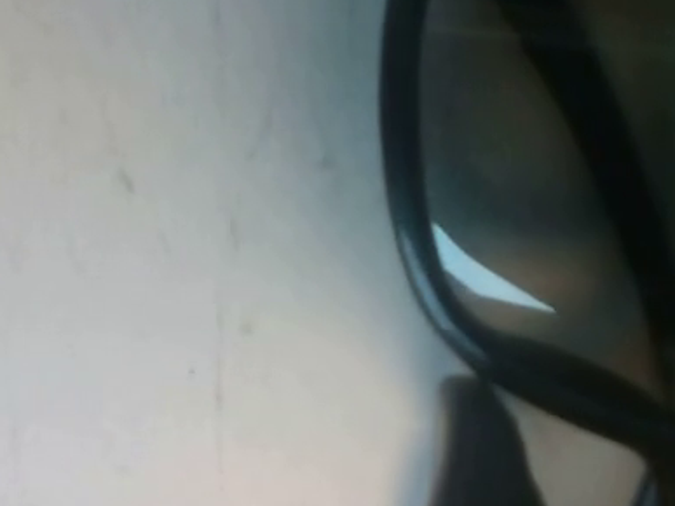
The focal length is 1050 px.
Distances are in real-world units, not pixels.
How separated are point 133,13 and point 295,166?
0.091ft

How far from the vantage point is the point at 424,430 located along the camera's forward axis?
0.148 meters

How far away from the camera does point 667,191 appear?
0.458 ft

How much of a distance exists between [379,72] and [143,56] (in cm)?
2.9

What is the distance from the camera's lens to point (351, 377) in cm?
14.6

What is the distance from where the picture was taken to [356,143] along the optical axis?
13.6cm

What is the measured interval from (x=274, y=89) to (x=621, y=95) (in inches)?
1.73

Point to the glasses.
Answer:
[525, 142]

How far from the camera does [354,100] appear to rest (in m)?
0.135

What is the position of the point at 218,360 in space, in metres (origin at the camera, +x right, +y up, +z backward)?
(-0.016, -0.015, -0.144)

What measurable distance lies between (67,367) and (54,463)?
0.048 ft

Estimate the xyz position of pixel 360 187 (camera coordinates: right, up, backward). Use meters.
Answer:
(0.003, 0.009, -0.138)

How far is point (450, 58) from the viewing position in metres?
0.134

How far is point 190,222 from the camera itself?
0.138 meters

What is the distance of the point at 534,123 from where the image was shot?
0.137 metres
